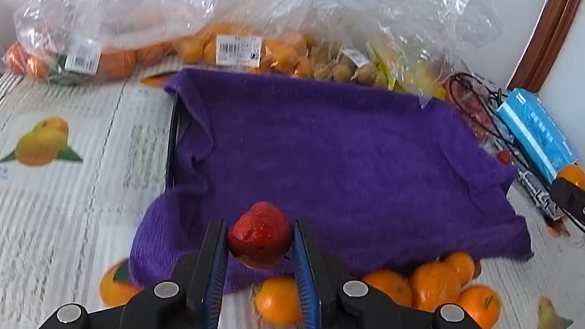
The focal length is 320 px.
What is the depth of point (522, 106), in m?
0.37
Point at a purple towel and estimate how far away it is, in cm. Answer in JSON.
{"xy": [394, 183], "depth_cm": 29.7}
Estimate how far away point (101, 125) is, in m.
0.28
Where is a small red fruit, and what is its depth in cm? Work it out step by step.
Location: (259, 237)
Opposite edges: (241, 261), (282, 212)
Span in the image = sqrt((282 - 241)**2 + (261 - 212)**2) = 64 px
Real span ~ 2.3 cm
Distance from the camera = focal length * real span / span in the image = 320 * 2.3 / 64 = 11.5 cm
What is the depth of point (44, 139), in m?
0.26
